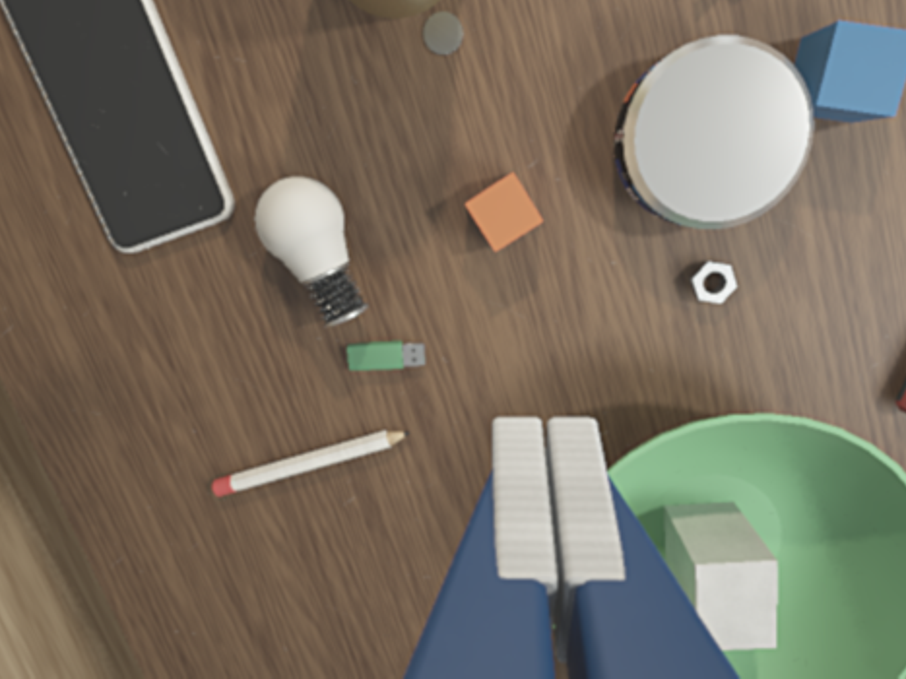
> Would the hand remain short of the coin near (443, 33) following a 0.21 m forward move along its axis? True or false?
true
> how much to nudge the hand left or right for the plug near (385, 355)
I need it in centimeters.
6.3 cm left
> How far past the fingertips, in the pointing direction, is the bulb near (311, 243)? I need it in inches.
about 7.6 in
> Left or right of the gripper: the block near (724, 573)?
right
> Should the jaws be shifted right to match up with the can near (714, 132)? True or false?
true
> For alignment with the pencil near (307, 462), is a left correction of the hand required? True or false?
true
